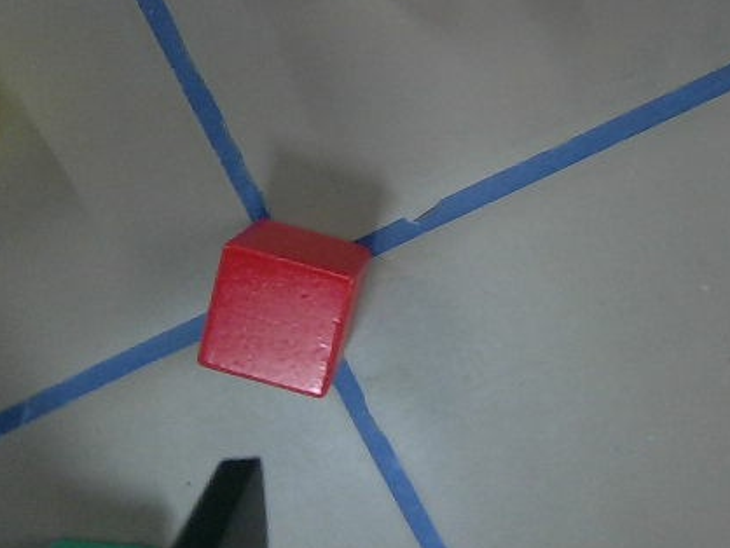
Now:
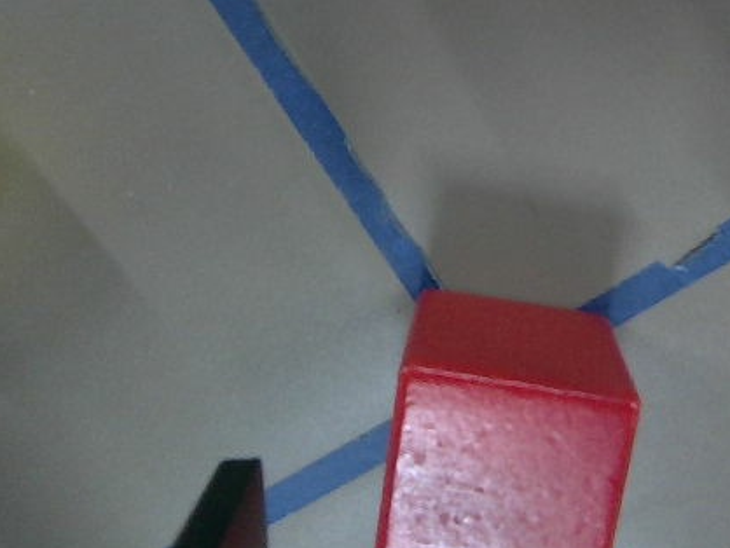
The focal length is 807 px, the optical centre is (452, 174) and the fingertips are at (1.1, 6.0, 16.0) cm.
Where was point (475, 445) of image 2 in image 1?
[261, 295]
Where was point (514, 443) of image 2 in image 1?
[283, 296]
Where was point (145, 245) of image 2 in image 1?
[90, 171]
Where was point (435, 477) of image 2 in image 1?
[236, 312]
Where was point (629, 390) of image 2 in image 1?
[352, 273]
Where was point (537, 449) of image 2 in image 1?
[295, 300]
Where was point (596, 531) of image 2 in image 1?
[326, 352]
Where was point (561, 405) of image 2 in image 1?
[310, 276]
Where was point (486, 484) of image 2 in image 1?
[265, 319]
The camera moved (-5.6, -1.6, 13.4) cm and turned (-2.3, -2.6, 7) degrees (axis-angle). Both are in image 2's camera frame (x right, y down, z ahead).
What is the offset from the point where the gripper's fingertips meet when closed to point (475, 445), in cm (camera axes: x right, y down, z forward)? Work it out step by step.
Same point in image 1: (261, 295)
Lens distortion: small
Without the rotation = (261, 295) rotated by (2.3, 2.6, -7) degrees = (314, 281)
Shift in y = 281 - 445 = -164 px
Pixels from centre = 281 - 174 = 107 px
Depth = (focal length * move down - pixels from centre * move ahead) / shift = (807 * (-1.6) - 107 * 13.4) / (-164) = (-1291.2 - 1433.8) / (-164) = -2725 / (-164) = 16.6 cm
Right of the camera = (x - centre x) * depth / focal length = (475 - 452) * 16.6 / 807 = 0.5 cm
Down from the camera = (y - centre y) * depth / focal length = (445 - 174) * 16.6 / 807 = 5.6 cm
Offset = (right, down, depth) - fingertips = (0.5, 5.6, 16.6) - (1.1, 6.0, 16.0) = (-0.6, -0.4, 0.6) cm
Between the fingers? maybe
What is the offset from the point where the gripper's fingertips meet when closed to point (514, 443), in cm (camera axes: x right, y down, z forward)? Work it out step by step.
Same point in image 1: (283, 296)
Lens distortion: small
Without the rotation = (283, 296) rotated by (2.3, 2.6, -7) degrees = (336, 279)
Shift in x = 336 - 514 = -178 px
Pixels from centre = 336 - 452 = -116 px
Depth = (focal length * move right - pixels from centre * move ahead) / shift = (807 * (-5.6) - (-116) * 13.4) / (-178) = (-4519.2 - (-1554.4)) / (-178) = -2964.8 / (-178) = 16.7 cm
Right of the camera = (x - centre x) * depth / focal length = (514 - 452) * 16.7 / 807 = 1.3 cm
Down from the camera = (y - centre y) * depth / focal length = (443 - 174) * 16.7 / 807 = 5.6 cm
Offset = (right, down, depth) - fingertips = (1.3, 5.6, 16.7) - (1.1, 6.0, 16.0) = (0.2, -0.4, 0.7) cm
Between the fingers? maybe
